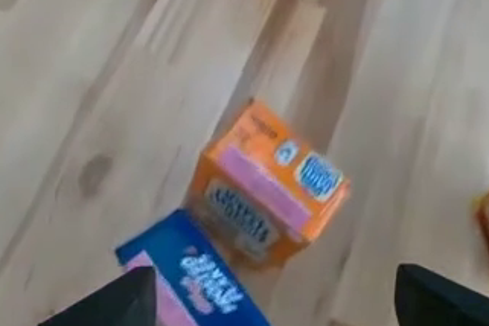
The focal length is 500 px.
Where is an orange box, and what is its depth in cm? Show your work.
Pixel: (267, 191)
Opposite edges: (211, 145), (314, 236)
Size in the image = √((314 − 211)² + (236 − 145)²) = 137 px
Actual size ≈ 6.9 cm
Depth = focal length × actual size / size in the image = 500 × 6.9 / 137 = 25.2 cm
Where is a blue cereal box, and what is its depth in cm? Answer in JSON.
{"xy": [210, 316], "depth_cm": 22.1}
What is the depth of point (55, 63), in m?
0.377
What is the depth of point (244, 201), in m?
0.260
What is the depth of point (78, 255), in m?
0.341
